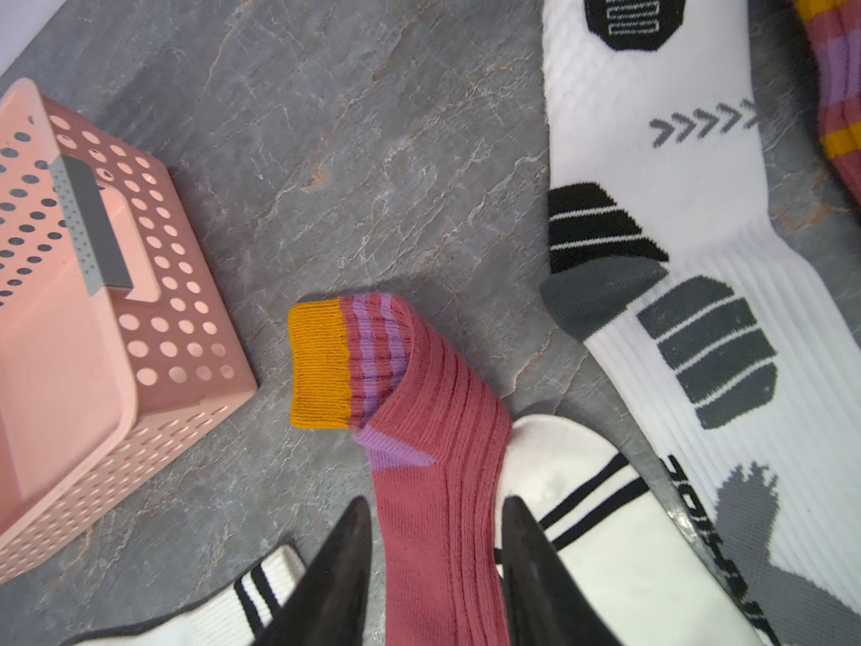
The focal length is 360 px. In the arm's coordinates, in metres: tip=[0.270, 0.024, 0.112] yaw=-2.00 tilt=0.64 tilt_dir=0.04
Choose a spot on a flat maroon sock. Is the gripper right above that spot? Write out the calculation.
Flat maroon sock: at (433, 426)
Going straight down, the gripper lands at: (491, 443)
Offset right in the image ~ -0.027 m
Offset up in the image ~ 0.007 m
Image right, in the arm's axes = (cos(yaw), sin(yaw)) = (cos(-2.00), sin(-2.00)) = (-0.416, -0.909)
Image up, in the arm's axes = (-sin(yaw), cos(yaw)) = (0.909, -0.416)
Move = offset right * image right + offset up * image up = -0.027 * (-0.416, -0.909) + 0.007 * (0.909, -0.416) = (0.018, 0.022) m
Goal = tip + move = (0.270, 0.024) + (0.018, 0.022) = (0.288, 0.046) m
Length of the move = sqrt(0.018**2 + 0.022**2) = 0.028 m
Lined up (within 0.02 m)? 0.028 >= 0.02, so no
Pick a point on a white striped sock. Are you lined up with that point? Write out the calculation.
White striped sock: at (596, 537)
Going straight down, the gripper lands at: (491, 443)
Offset right in the image ~ 0.046 m
Offset up in the image ~ -0.041 m
Image right, in the arm's axes = (cos(yaw), sin(yaw)) = (cos(-2.00), sin(-2.00)) = (-0.416, -0.909)
Image up, in the arm's axes = (-sin(yaw), cos(yaw)) = (0.909, -0.416)
Move = offset right * image right + offset up * image up = 0.046 * (-0.416, -0.909) + (-0.041) * (0.909, -0.416) = (-0.056, -0.025) m
Goal = tip + move = (0.270, 0.024) + (-0.056, -0.025) = (0.214, -0.001) m
Length of the move = sqrt((-0.056)**2 + (-0.025)**2) = 0.061 m
Lined up (within 0.02 m)? 0.061 >= 0.02, so no
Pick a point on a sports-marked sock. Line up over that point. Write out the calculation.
Sports-marked sock: at (697, 291)
Going straight down, the gripper lands at: (491, 443)
Offset right in the image ~ 0.088 m
Offset up in the image ~ 0.065 m
Image right, in the arm's axes = (cos(yaw), sin(yaw)) = (cos(-2.00), sin(-2.00)) = (-0.416, -0.909)
Image up, in the arm's axes = (-sin(yaw), cos(yaw)) = (0.909, -0.416)
Move = offset right * image right + offset up * image up = 0.088 * (-0.416, -0.909) + 0.065 * (0.909, -0.416) = (0.022, -0.107) m
Goal = tip + move = (0.270, 0.024) + (0.022, -0.107) = (0.292, -0.083) m
Length of the move = sqrt(0.022**2 + (-0.107)**2) = 0.109 m
Already lined up (within 0.02 m)? 0.109 >= 0.02, so no
